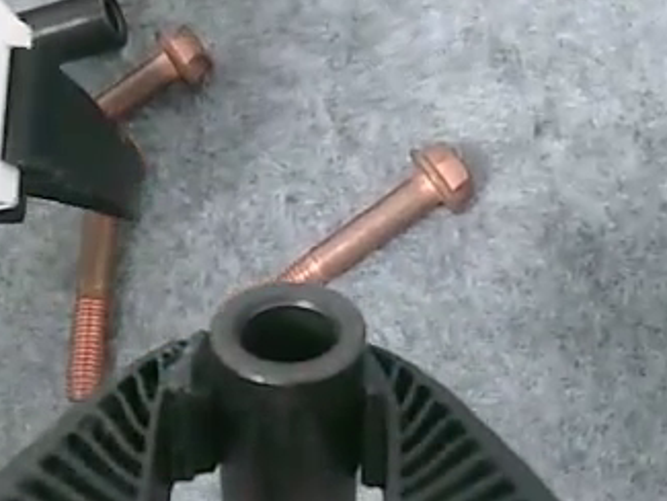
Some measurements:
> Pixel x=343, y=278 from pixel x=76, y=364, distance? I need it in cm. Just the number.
7.5
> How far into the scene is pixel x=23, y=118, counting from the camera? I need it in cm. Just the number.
19.3
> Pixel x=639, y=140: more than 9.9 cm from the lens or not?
yes
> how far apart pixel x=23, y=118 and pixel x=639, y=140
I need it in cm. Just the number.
15.4
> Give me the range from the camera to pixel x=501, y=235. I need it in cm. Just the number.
24.3
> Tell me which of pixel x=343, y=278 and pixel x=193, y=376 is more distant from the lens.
pixel x=343, y=278
